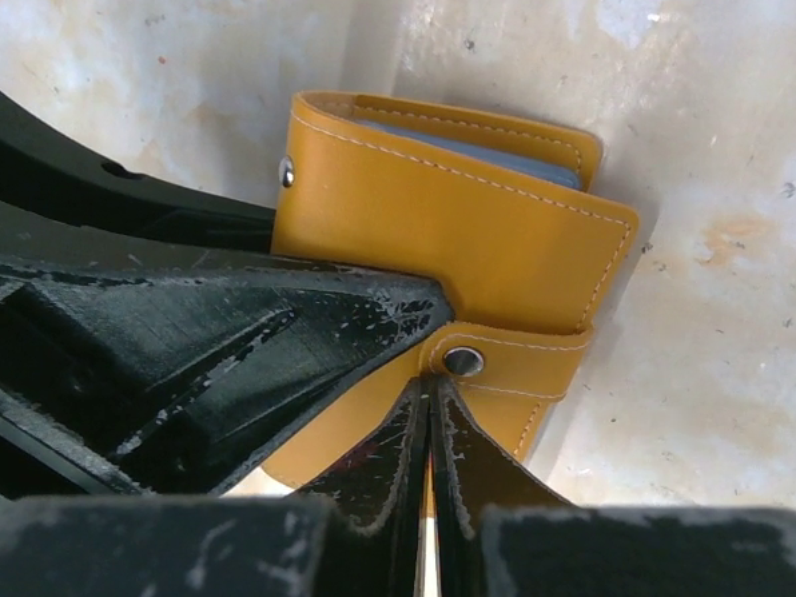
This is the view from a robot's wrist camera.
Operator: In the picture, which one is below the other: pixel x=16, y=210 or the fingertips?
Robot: The fingertips
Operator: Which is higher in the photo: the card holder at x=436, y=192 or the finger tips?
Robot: The card holder at x=436, y=192
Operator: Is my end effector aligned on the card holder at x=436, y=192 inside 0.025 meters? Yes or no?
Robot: No
